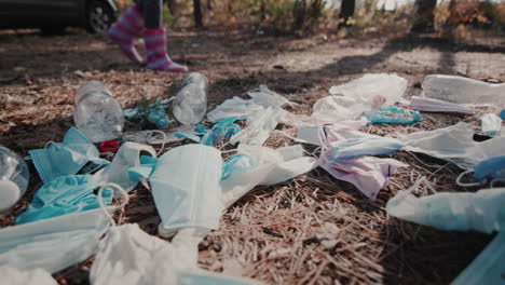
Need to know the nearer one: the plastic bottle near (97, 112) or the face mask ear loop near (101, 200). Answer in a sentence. Of the plastic bottle near (97, 112) and the face mask ear loop near (101, 200), the camera is closer to the face mask ear loop.
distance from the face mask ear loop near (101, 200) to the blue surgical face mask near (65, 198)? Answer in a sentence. As the crow flies, the face mask ear loop near (101, 200) to the blue surgical face mask near (65, 198) is 7.3 cm.
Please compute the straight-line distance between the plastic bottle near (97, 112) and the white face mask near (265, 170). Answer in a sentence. The straight-line distance between the plastic bottle near (97, 112) and the white face mask near (265, 170) is 39.9 cm.
